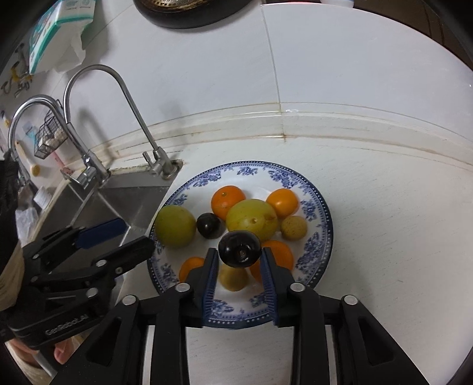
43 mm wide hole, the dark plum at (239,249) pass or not yes
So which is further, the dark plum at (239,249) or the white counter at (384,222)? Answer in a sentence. Between the dark plum at (239,249) and the white counter at (384,222), the greater distance from the camera belongs to the white counter.
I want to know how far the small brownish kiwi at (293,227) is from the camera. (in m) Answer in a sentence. The range from the camera to the small brownish kiwi at (293,227) is 0.171 m.
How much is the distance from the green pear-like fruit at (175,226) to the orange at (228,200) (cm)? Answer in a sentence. The distance separating the green pear-like fruit at (175,226) and the orange at (228,200) is roughly 6.3 cm.
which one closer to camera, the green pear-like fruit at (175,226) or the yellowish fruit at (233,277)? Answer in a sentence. Between the yellowish fruit at (233,277) and the green pear-like fruit at (175,226), the nearer to the camera turns out to be the yellowish fruit.
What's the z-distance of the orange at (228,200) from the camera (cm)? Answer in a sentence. Measured from the camera, the orange at (228,200) is 19.8 cm away.
